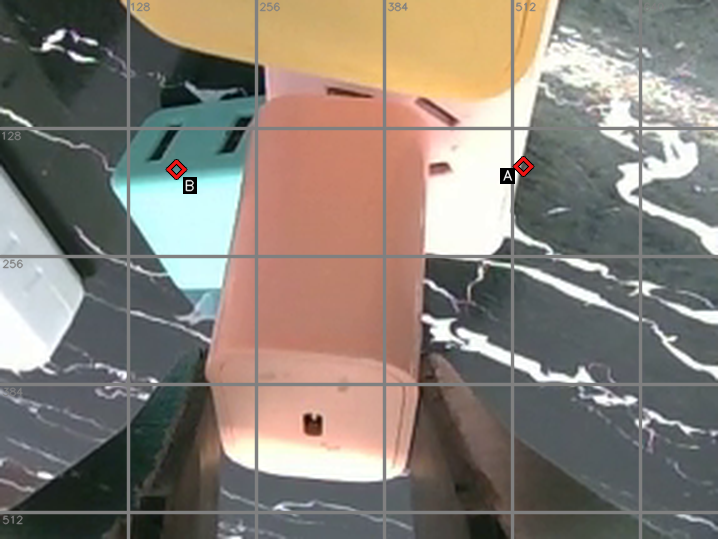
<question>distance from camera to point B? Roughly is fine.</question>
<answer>19 cm</answer>
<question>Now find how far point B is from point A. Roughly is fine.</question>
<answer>7 cm</answer>
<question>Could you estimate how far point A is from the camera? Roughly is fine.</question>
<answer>20 cm</answer>
